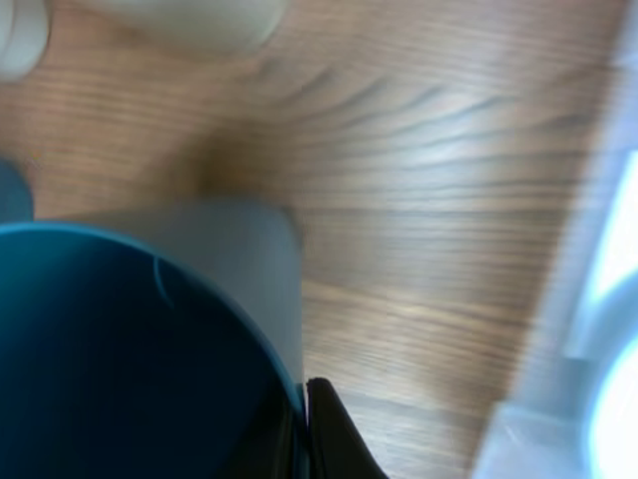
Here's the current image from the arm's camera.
Prompt: From this vantage point, how far off is the spot at (590, 39)?
Response: 0.235 m

Prompt: What's the camera depth reading for the spot at (368, 157)?
Response: 0.253 m

Prompt: Let me know the depth of the spot at (305, 298).
Response: 0.270 m

Prompt: How far does the spot at (418, 305) lie from the point of view of this shot?
Response: 0.267 m

Prompt: Judging from the image, how far is the spot at (590, 39) from the spot at (368, 157)?
Response: 0.133 m

Prompt: Is the spot at (184, 91) more distant from the camera than 0.11 m? Answer yes or no.
Response: Yes

Prompt: What's the range from the camera to the spot at (557, 129)?
Response: 0.245 m

Prompt: For this image, is the spot at (560, 422) less than 0.55 m away from the camera? Answer yes or no.
Response: Yes

